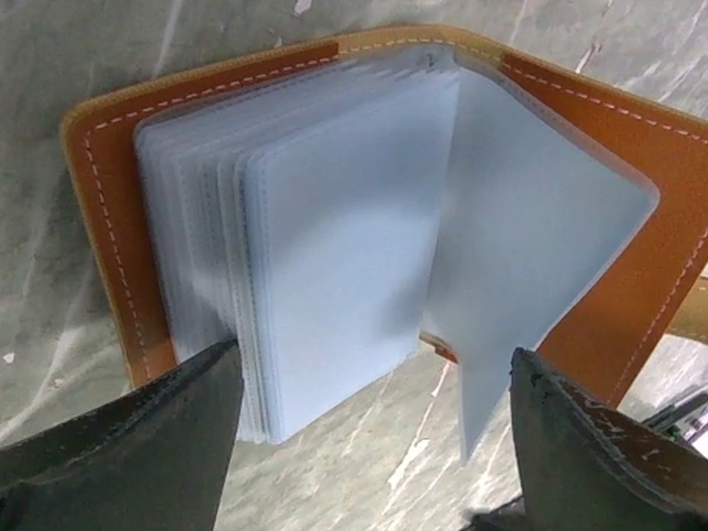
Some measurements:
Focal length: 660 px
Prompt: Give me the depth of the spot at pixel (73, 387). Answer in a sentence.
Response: Along the camera's viewing axis, the spot at pixel (73, 387) is 0.16 m out.

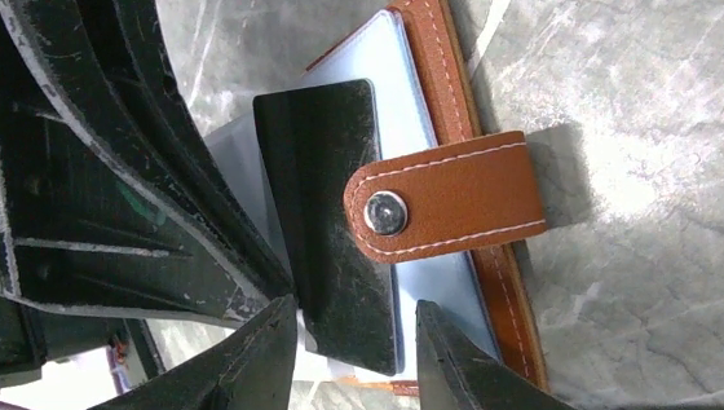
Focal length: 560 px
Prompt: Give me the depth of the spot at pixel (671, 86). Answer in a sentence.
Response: Along the camera's viewing axis, the spot at pixel (671, 86) is 0.10 m out.

